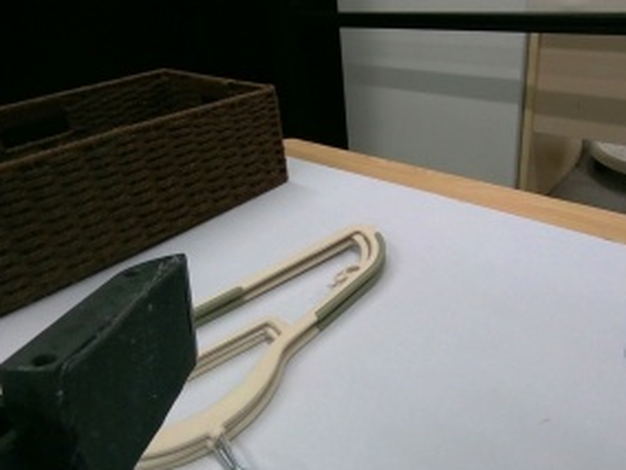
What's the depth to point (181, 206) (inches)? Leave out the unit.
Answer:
20.6
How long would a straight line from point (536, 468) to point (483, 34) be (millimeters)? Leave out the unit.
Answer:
1421
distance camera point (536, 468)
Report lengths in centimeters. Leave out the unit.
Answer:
24.1
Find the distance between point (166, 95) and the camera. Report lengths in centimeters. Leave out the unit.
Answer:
74.3
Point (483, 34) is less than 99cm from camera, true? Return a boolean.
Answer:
False
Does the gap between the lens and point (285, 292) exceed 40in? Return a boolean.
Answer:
False
